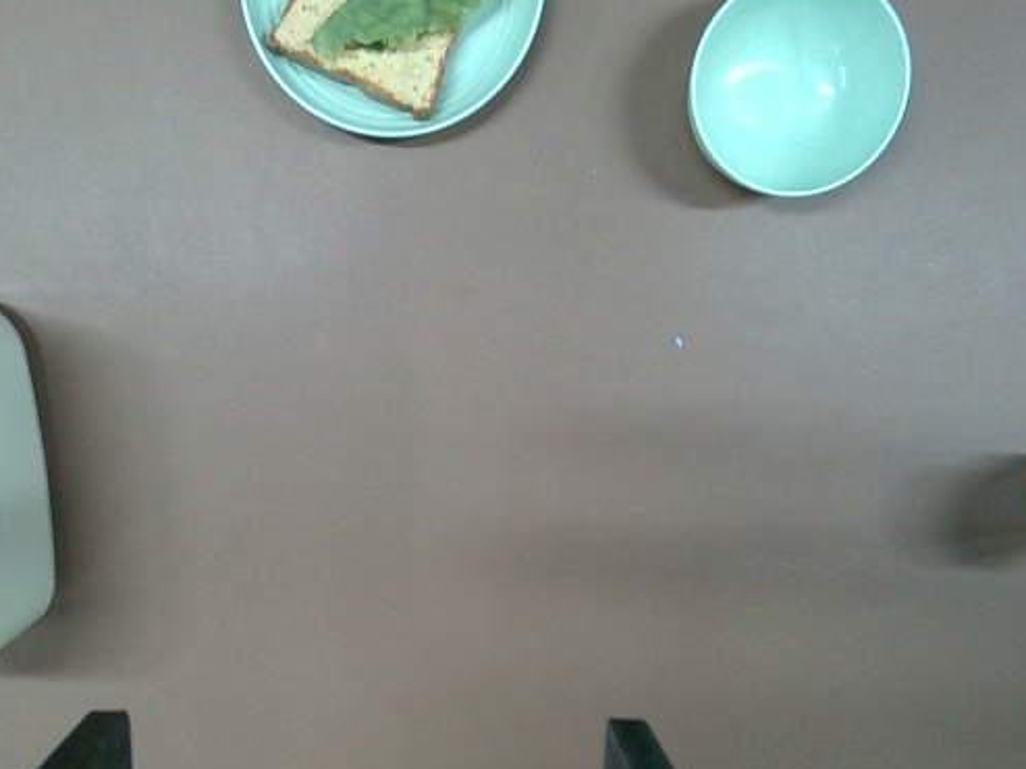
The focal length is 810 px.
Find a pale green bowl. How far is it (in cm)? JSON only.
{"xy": [802, 59], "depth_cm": 52.5}
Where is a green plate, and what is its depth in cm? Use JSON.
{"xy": [493, 42], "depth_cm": 53.1}
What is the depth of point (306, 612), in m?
0.618
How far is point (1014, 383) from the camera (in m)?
0.574
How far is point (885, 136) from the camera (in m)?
0.496
